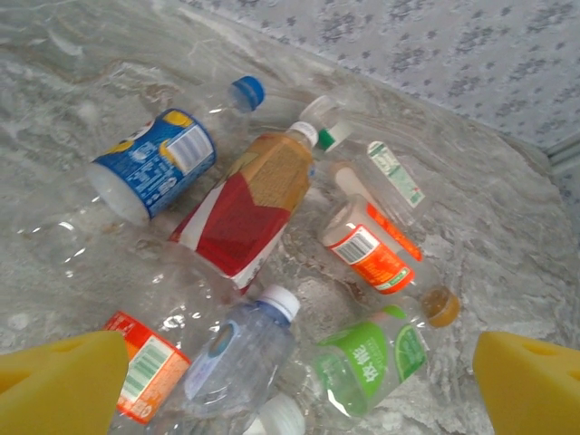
On the horizontal axis of the image, the green-labelled bottle at <376, 358> is positioned relative to the gripper on the right.
Compared with the blue-labelled bottle at <154, 163>, the jaws are further to the right in the image.
In this photo, the way the red-and-tan bottle at <245, 204> must go, left or right, to reach the green-labelled bottle at <376, 358> is right.
The side of the image the blue-labelled bottle at <154, 163> must move toward to reach the orange-labelled bottle at <372, 254> is the right.
Looking at the image, the blue-labelled bottle at <154, 163> is positioned relative to the green-labelled bottle at <376, 358> in this vertical direction: up.
Along the image's vertical axis, the green-labelled bottle at <376, 358> is displaced from the red-and-tan bottle at <245, 204> in this direction: down.
